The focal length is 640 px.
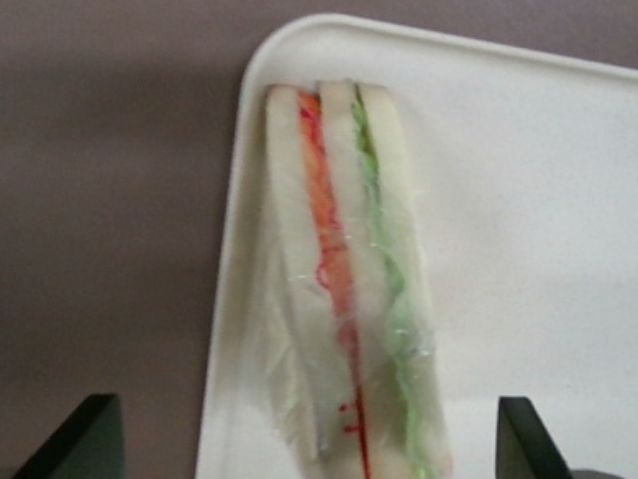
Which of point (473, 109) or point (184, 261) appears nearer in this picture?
point (473, 109)

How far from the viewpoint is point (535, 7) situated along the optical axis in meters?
0.23

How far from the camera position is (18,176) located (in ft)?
0.88

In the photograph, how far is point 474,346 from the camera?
28.4cm

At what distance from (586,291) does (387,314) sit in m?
0.12

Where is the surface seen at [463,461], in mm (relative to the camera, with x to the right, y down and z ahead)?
(69, 105, 305)

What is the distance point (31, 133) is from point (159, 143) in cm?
5.1

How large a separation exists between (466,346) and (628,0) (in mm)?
159

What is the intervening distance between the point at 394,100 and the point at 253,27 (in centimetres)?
6.2

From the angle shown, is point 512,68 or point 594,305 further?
point 594,305

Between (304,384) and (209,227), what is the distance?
0.09 meters

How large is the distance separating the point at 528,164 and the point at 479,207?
0.03 m

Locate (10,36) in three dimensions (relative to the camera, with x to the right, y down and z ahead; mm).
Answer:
(-119, -79, 249)

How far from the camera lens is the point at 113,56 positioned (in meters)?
0.25

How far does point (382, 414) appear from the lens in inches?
7.84

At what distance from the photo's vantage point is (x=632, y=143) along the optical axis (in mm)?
251

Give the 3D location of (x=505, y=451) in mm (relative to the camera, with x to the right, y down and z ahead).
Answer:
(40, 45, 136)

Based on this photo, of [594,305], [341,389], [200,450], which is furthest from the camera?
[200,450]

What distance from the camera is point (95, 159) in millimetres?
264

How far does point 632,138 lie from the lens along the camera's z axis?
0.25m

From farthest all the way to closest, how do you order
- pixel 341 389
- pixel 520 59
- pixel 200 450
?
pixel 200 450, pixel 520 59, pixel 341 389

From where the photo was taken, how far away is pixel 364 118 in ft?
0.79

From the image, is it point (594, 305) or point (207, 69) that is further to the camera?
point (594, 305)
